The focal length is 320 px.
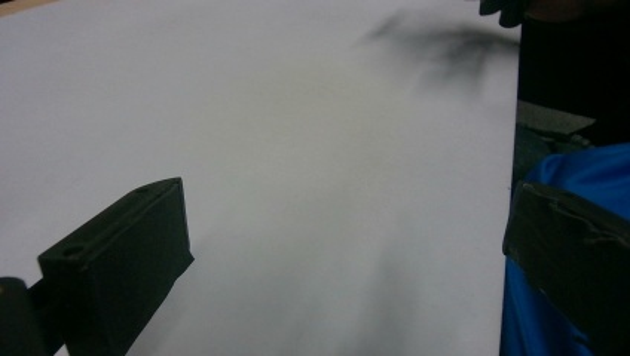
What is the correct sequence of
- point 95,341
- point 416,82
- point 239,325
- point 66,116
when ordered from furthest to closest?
1. point 416,82
2. point 66,116
3. point 239,325
4. point 95,341

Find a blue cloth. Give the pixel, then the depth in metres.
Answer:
(596, 174), 0.236 metres

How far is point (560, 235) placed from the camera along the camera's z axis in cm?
7.1

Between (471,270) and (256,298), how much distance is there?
0.111 metres

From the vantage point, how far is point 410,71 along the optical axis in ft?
1.034

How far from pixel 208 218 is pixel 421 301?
118mm

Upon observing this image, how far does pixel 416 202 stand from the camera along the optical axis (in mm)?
198

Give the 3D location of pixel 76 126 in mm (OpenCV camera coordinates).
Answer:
(-166, -35, 223)

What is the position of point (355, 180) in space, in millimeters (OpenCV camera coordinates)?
(27, 2, 207)

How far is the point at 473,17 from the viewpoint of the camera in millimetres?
442

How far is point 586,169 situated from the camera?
0.238 meters

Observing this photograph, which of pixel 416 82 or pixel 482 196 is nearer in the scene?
pixel 482 196

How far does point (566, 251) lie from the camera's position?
0.069m

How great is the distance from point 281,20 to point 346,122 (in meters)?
0.207

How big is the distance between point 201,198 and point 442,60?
0.935 ft

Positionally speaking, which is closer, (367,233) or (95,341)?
(95,341)

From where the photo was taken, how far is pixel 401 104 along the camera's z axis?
0.274m

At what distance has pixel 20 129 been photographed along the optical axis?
21.6cm
